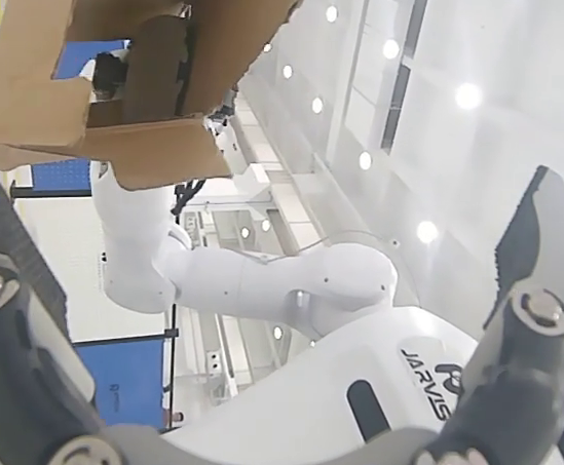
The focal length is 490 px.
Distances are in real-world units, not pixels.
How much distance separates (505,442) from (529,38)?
18.184 ft

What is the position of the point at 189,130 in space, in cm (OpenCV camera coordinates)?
(-3.4, -3.7, 17.9)

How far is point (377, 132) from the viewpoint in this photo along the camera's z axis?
664.2 centimetres

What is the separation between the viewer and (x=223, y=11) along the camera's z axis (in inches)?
7.35

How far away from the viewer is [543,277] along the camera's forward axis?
0.297 feet

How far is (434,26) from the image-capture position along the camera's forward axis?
18.605 ft

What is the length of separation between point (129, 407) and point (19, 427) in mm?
4428

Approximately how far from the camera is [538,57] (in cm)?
458.7

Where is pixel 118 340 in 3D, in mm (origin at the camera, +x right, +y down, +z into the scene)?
(-1239, 810, 3875)

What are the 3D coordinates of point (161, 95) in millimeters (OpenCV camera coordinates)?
(-59, -66, 232)

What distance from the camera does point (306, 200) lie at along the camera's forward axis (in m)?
7.650

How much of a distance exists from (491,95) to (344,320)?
525.8 centimetres

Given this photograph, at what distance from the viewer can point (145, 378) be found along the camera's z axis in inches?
157.94

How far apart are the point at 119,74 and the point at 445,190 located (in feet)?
19.506

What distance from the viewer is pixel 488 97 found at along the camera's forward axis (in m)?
5.176

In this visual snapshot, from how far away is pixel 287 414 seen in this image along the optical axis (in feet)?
1.498

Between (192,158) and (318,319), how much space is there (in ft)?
1.665
